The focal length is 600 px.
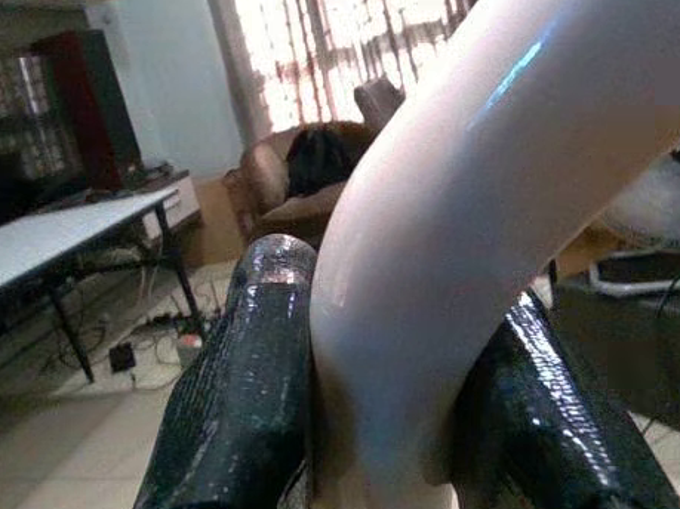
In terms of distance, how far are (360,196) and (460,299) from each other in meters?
0.015

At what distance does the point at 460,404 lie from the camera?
0.238 feet

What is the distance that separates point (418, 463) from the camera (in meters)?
0.075

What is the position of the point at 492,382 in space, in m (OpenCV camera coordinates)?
(0.017, 0.014, 0.067)

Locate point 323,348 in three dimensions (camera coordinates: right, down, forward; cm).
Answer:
(-0.2, 1.1, 7.0)

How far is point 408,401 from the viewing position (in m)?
0.068

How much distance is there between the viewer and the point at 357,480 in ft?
0.244

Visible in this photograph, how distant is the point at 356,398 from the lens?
0.225 feet

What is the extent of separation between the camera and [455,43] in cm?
6.7

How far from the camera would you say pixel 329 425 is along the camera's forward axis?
0.239 feet

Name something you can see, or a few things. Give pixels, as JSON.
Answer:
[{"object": "long dustpan handle", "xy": [502, 178]}]

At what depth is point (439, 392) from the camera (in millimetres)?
68
